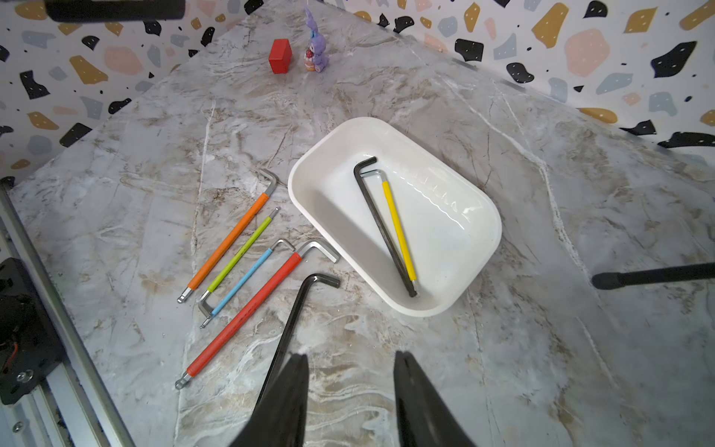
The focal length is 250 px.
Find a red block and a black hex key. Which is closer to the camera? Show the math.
Red block: at (279, 56), depth: about 48.3 cm
Black hex key: at (382, 225), depth: about 34.7 cm
Comparison: 34.7 < 48.3
Closer to the camera: black hex key
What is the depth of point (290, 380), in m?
0.077
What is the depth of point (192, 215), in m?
0.394
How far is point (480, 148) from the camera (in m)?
0.391
